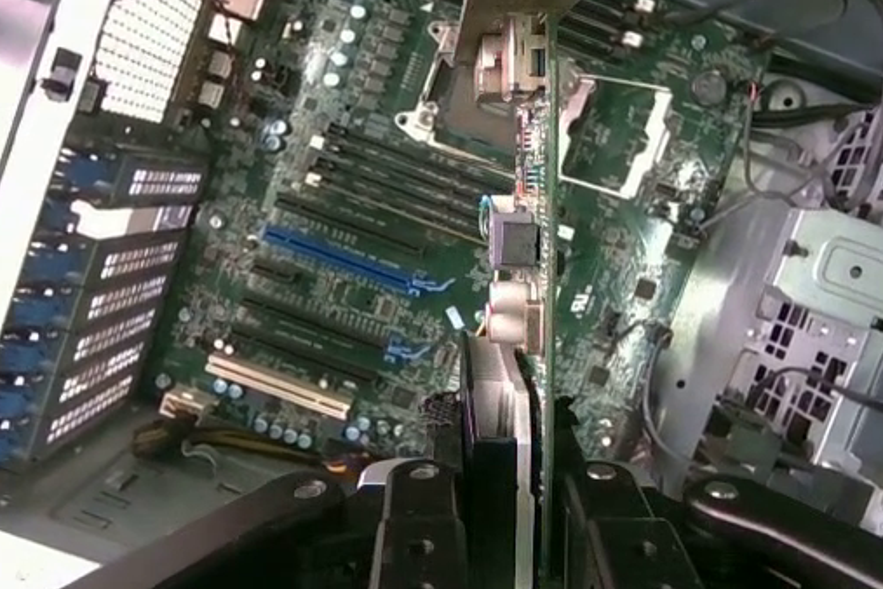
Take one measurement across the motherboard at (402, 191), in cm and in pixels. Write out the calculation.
Real size ≈ 30.5 cm
Edges: (183, 118), (683, 286)
Size in the image = √((683 − 183)² + (286 − 118)²) = 527 px
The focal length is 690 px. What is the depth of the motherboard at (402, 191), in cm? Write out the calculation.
Depth = focal length × real size ÷ size in the image = 690 × 30.5 ÷ 527 = 39.9 cm
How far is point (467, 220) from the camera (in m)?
0.40
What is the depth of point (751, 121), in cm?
41.2
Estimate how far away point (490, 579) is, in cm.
11.7
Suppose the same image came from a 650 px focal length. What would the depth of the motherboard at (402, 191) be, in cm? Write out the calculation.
Depth = focal length × real size ÷ size in the image = 650 × 30.5 ÷ 527 = 37.6 cm
